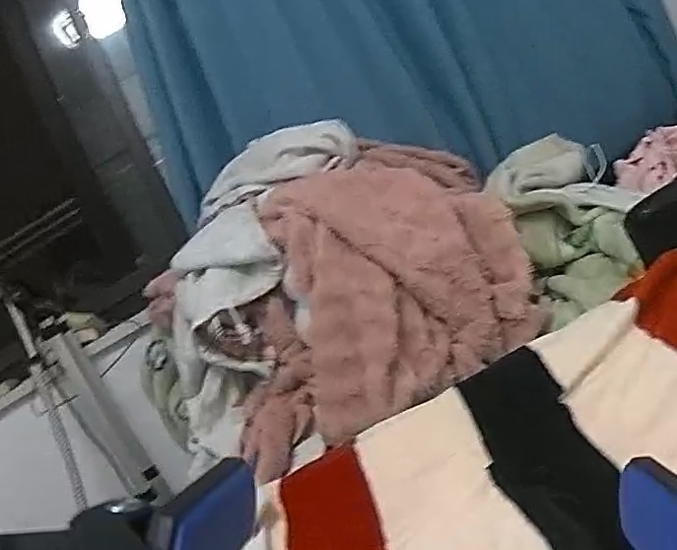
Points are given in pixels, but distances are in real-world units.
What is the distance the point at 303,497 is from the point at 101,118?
1.546m

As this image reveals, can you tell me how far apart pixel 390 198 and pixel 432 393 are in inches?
14.91

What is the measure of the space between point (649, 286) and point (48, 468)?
1.636 meters

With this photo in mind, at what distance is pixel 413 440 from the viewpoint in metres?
0.701

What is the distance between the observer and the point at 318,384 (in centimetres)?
123.4

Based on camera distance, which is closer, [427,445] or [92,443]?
[427,445]

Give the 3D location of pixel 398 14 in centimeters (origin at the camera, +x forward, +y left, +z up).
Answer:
(184.5, -14.5, 68.5)

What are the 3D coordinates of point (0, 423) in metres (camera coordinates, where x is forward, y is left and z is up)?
(1.814, 0.925, -0.387)

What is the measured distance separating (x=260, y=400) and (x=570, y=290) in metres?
0.619

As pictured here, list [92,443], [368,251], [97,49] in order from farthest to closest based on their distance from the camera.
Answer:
[97,49] → [92,443] → [368,251]

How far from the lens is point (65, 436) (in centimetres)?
157.2

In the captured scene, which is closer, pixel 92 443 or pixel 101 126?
pixel 92 443

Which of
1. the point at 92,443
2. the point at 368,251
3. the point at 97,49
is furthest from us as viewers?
the point at 97,49

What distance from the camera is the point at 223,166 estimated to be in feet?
5.885

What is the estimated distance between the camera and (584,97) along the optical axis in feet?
6.213

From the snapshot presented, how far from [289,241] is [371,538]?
2.616ft

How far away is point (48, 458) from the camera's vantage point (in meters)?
1.812

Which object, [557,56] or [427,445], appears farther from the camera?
[557,56]

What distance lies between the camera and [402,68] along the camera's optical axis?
1838 mm

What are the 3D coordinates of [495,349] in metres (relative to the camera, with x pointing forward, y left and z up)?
(1.269, -0.274, -0.131)

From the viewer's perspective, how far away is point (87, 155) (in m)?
1.954

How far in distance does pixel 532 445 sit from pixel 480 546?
123 mm

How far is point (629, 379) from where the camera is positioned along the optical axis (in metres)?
0.604
